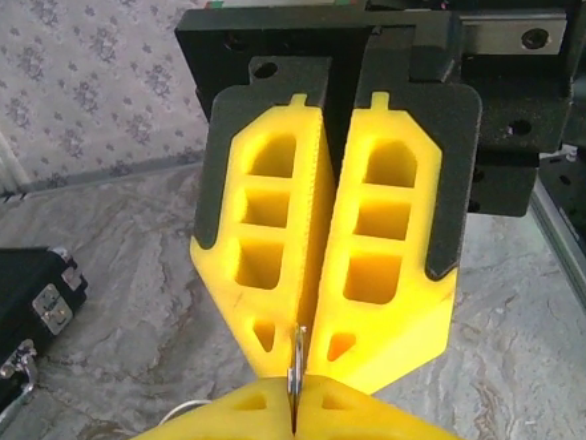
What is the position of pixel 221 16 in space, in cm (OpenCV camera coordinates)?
(-1.8, -5.2, 13.1)

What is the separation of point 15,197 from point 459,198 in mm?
815

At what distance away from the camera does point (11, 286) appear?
0.439 meters

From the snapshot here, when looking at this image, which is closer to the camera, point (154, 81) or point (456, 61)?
point (456, 61)

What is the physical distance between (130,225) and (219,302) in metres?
0.535

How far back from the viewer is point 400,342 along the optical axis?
10.0cm

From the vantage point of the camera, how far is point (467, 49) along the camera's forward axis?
127 mm

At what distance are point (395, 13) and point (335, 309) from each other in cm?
6.8

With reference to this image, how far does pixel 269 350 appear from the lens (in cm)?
10.6

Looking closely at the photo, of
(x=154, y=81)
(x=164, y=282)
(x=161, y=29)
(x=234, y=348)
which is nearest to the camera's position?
(x=234, y=348)

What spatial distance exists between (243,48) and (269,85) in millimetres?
18

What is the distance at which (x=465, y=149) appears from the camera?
10.3cm

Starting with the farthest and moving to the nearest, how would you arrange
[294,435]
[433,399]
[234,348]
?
[234,348]
[433,399]
[294,435]

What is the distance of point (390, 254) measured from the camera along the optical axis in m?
0.102

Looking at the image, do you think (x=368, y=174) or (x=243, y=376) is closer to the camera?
(x=368, y=174)

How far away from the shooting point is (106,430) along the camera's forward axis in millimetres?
381

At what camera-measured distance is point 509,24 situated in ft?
0.390

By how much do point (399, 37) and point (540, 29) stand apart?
0.034 meters

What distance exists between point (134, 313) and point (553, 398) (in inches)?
13.67

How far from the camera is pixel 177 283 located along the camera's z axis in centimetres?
50.3

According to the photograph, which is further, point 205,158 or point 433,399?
point 433,399

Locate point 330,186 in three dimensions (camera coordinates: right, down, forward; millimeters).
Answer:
(9, -8, 123)

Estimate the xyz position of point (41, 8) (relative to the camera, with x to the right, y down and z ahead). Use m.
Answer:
(-0.335, -0.281, 0.679)
